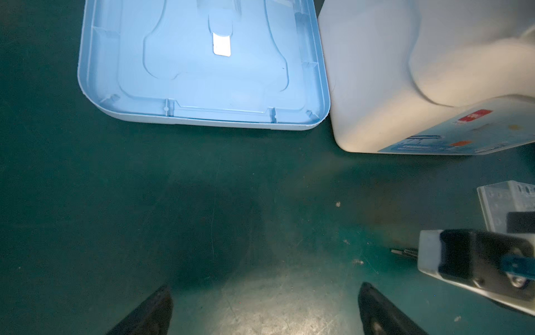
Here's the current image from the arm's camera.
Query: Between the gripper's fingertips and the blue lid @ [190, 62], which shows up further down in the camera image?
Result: The gripper's fingertips.
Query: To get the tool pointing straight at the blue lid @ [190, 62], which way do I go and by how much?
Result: Left: 74 mm and up: 100 mm.
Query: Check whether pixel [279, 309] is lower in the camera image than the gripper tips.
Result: Yes.
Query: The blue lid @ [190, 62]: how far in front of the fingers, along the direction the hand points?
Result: 162 mm.
